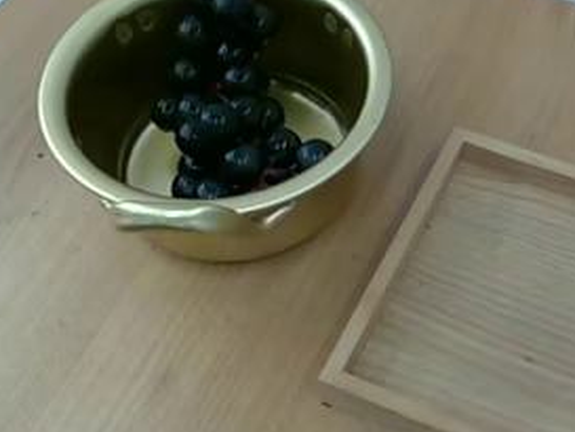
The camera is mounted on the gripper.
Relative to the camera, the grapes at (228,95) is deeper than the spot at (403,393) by 6.7 cm.
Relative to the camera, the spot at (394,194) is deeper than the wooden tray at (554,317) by 6.4 cm.
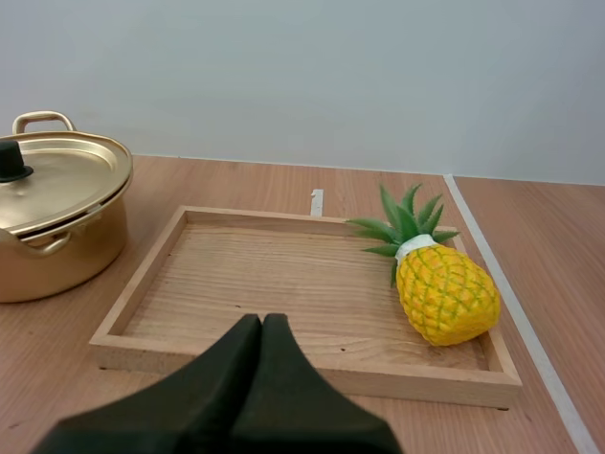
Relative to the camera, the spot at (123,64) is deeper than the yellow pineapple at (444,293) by 20.6 cm.
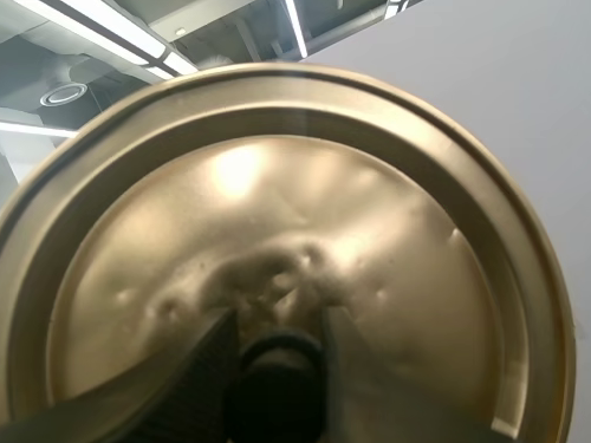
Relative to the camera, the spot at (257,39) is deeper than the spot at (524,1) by 307.6 cm.
